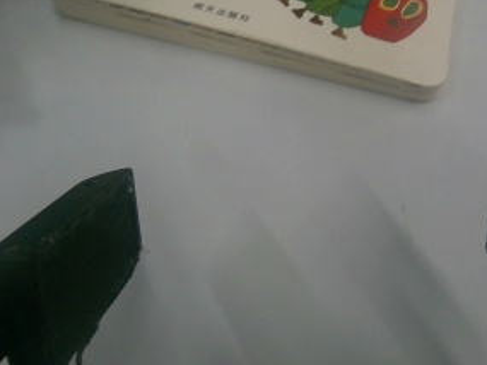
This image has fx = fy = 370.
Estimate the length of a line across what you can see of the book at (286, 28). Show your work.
Actual size ≈ 15.3 cm
Endpoints: (115, 28), (451, 28)
Size in pixels = 451 - 115 = 336 px
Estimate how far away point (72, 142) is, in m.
0.144
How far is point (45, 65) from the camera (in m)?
0.164
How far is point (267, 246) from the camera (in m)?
0.124
